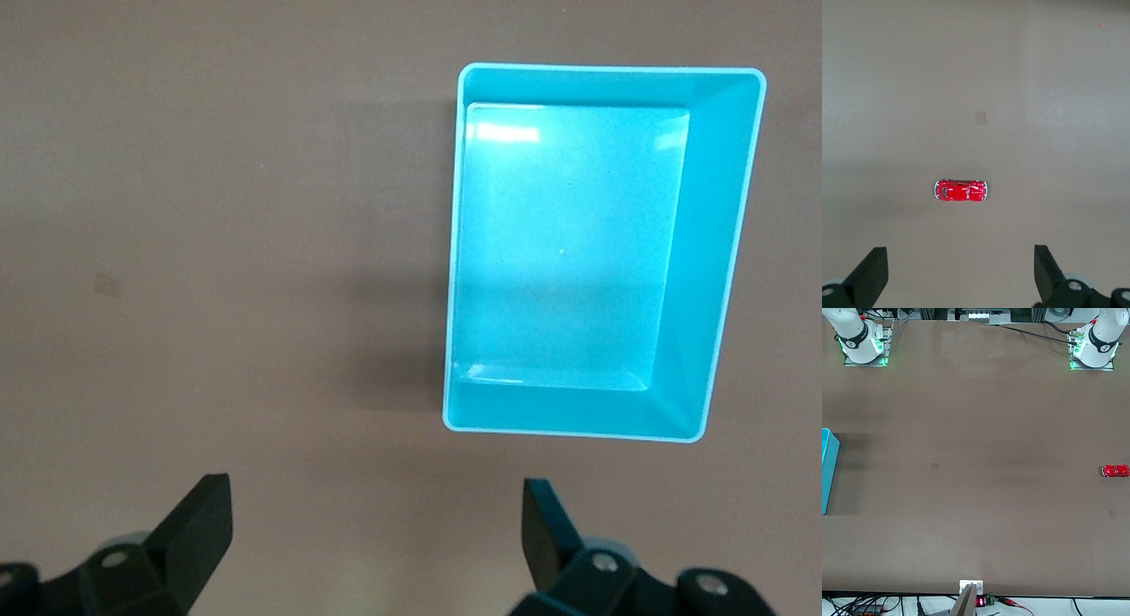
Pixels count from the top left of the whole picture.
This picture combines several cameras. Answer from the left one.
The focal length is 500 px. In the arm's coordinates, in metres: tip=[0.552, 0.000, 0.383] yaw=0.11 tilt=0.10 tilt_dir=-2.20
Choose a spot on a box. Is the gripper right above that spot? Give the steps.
Box: at (725, 257)
Going straight down, the gripper lands at: (425, 297)
Offset right in the image ≈ 0.263 m
Offset up in the image ≈ 0.050 m
Image right, in the arm's axes = (cos(yaw), sin(yaw)) = (cos(0.11), sin(0.11)) = (0.994, 0.110)
Image up, in the arm's axes = (-sin(yaw), cos(yaw)) = (-0.110, 0.994)
Move = offset right × image right + offset up × image up = 0.263 × (0.994, 0.110) + 0.050 × (-0.110, 0.994) = (0.256, 0.079) m
Target = tip + move = (0.552, 0.000) + (0.256, 0.079) = (0.808, 0.079) m
Distance to move = √(0.256² + 0.079²) = 0.268 m
Lined up (within 0.02 m)? 0.268 ≥ 0.02, so no
